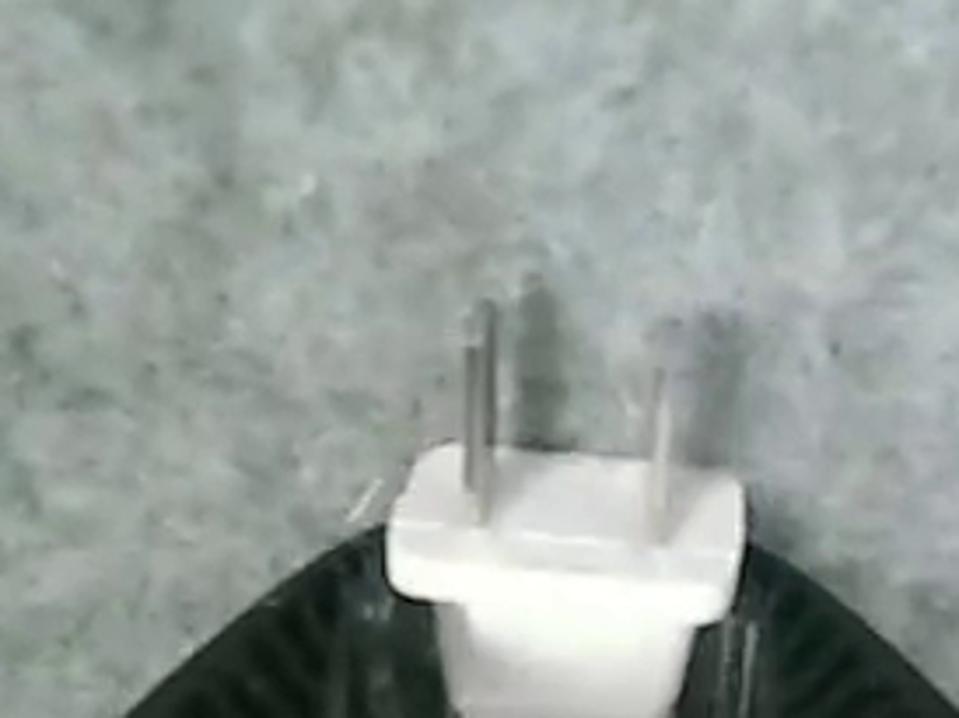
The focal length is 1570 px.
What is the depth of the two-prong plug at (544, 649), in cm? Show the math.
True span ≈ 2.1 cm
Edges: (396, 590), (672, 701)
Span in the image = √((672 − 396)² + (701 − 590)²) = 297 px
Distance from the camera = focal length × true span ÷ span in the image = 1570 × 2.1 ÷ 297 = 11.1 cm
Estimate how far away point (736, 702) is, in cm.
11.0
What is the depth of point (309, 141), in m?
0.106
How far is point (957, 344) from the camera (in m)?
0.110
